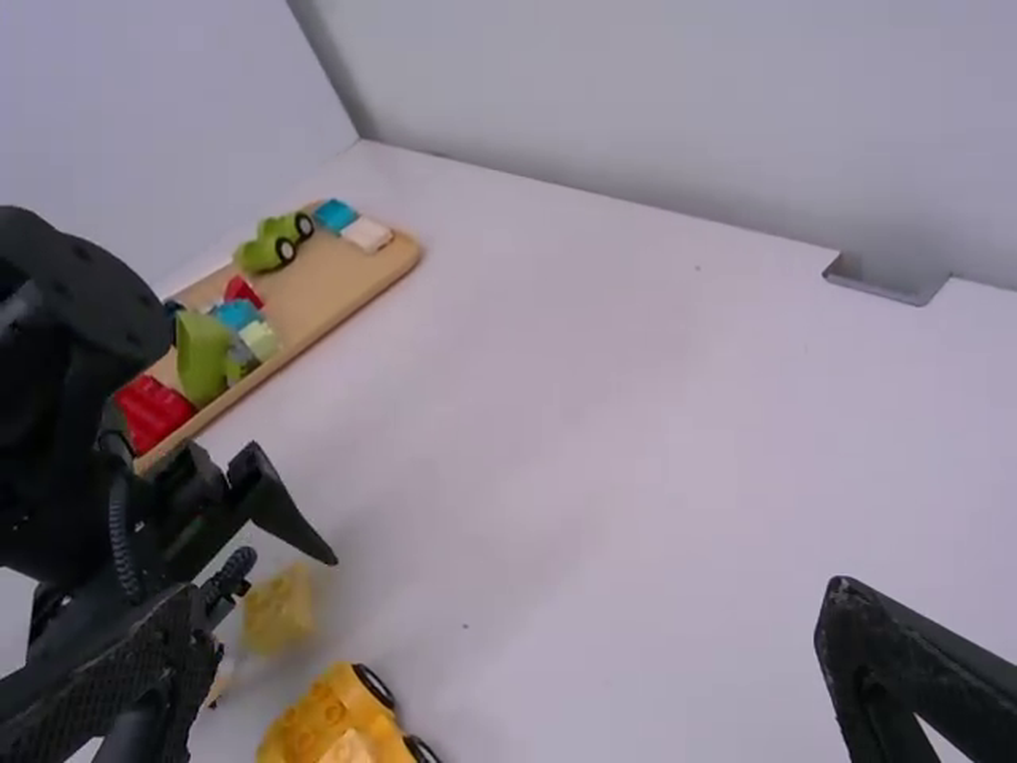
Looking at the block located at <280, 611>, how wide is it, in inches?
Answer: roughly 1.6 in
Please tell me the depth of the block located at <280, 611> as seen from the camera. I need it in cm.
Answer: roughly 34.4 cm
